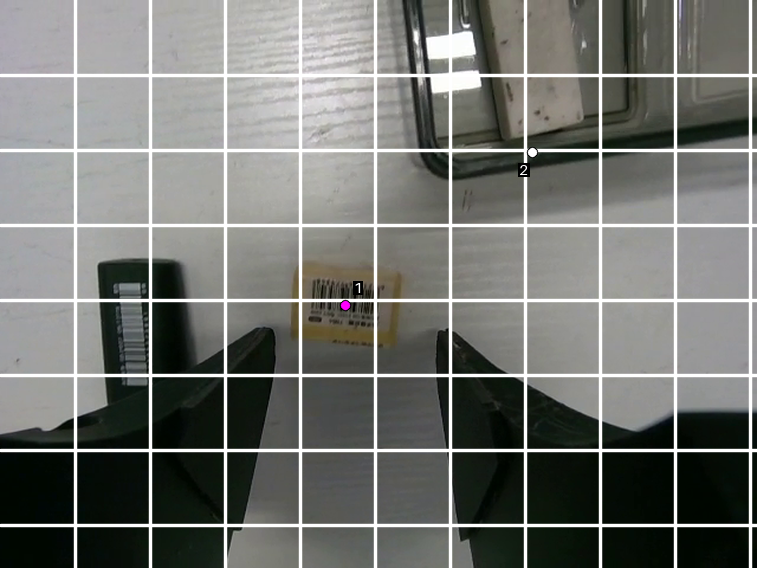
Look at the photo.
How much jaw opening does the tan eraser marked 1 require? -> 3.2 centimeters
